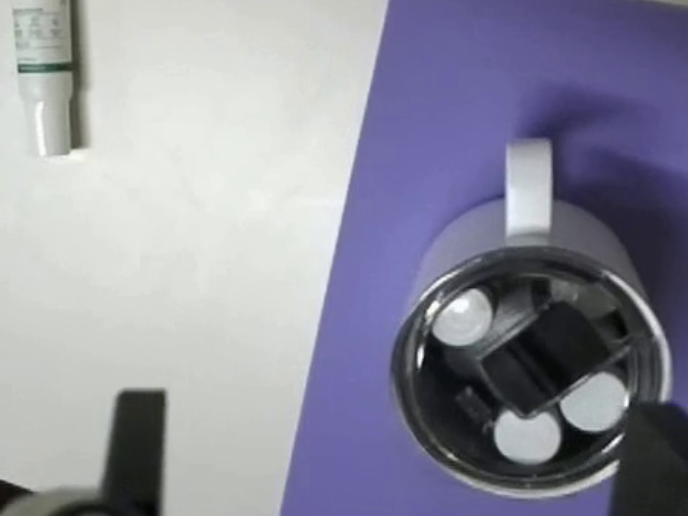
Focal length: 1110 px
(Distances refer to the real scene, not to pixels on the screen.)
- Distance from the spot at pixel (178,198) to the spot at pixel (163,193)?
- 0.7 cm
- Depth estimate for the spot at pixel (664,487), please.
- 15.5 cm
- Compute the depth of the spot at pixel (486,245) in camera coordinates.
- 38.6 cm
